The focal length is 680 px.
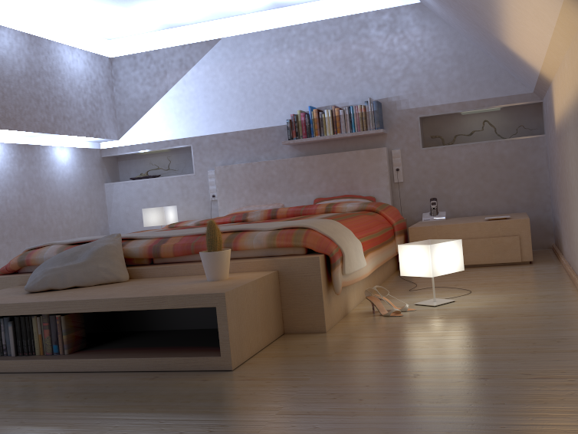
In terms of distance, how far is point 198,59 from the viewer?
6.56 m

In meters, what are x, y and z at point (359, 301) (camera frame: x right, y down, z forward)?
(0.41, 0.49, 3.90)

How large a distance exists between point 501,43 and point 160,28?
3381mm

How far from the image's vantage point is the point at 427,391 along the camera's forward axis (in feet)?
7.01

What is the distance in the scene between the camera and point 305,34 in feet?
20.4

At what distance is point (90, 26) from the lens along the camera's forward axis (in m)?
6.27

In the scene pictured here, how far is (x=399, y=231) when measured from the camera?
500 centimetres

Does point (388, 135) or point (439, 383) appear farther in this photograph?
point (388, 135)

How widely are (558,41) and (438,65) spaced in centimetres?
257

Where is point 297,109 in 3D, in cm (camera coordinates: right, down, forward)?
(8, -100, 628)

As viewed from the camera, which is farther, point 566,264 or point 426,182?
point 426,182

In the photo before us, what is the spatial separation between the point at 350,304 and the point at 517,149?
9.15 feet

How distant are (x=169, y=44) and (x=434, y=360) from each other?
4989 millimetres

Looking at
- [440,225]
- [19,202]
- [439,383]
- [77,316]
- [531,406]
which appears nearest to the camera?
[531,406]

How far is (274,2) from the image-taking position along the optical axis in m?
6.09

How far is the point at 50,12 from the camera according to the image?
5.73 metres

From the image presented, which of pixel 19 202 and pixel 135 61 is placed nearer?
pixel 19 202

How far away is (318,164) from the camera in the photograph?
20.2 ft

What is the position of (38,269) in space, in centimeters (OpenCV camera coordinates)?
(-127, 27, 342)

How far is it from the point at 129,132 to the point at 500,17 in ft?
13.4

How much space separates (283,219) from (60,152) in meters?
2.81

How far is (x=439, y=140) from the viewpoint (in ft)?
20.4

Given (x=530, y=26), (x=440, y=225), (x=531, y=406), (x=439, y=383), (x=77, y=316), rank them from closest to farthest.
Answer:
1. (x=531, y=406)
2. (x=439, y=383)
3. (x=77, y=316)
4. (x=530, y=26)
5. (x=440, y=225)
